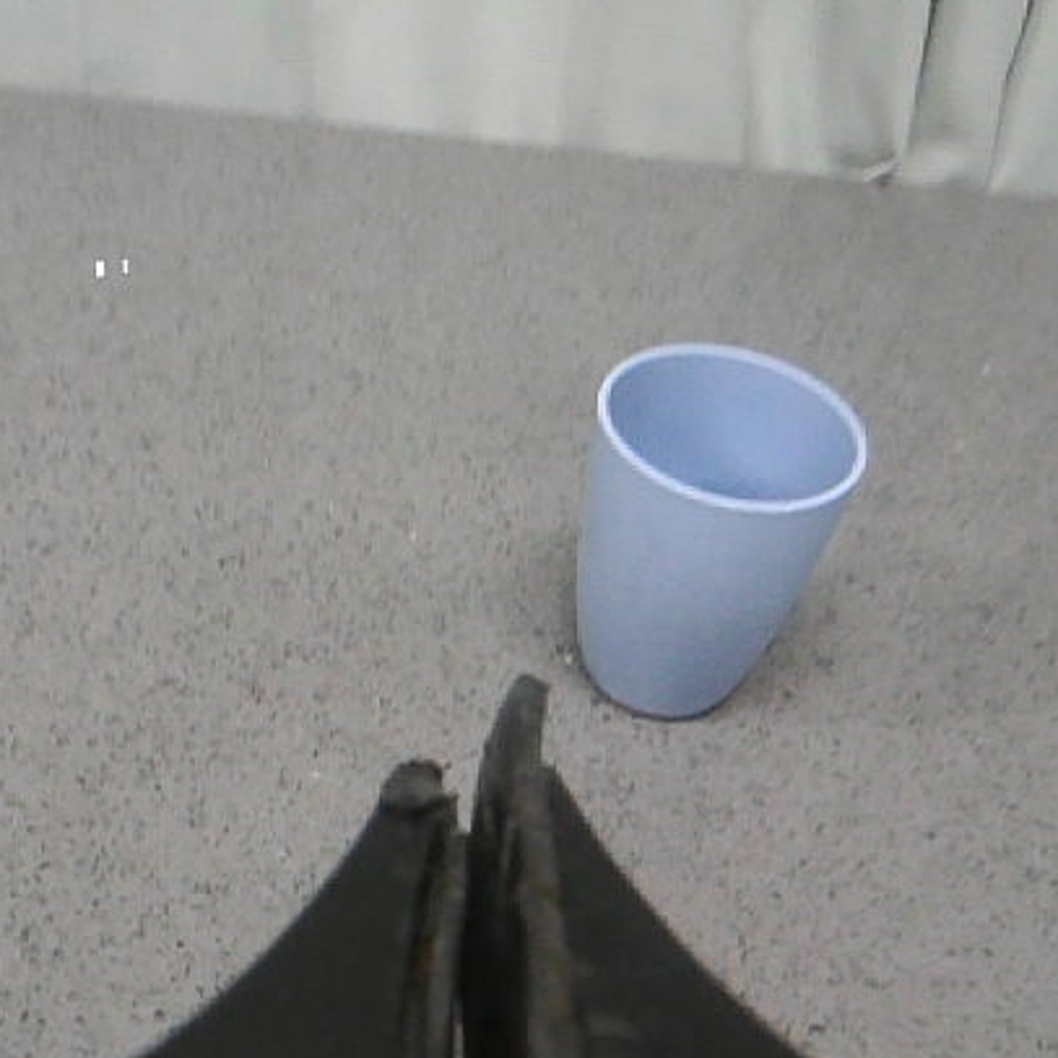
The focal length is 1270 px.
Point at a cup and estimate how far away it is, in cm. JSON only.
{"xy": [726, 456], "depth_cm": 41.4}
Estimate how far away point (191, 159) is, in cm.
67.0
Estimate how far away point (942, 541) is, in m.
0.51
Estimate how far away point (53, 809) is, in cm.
36.9
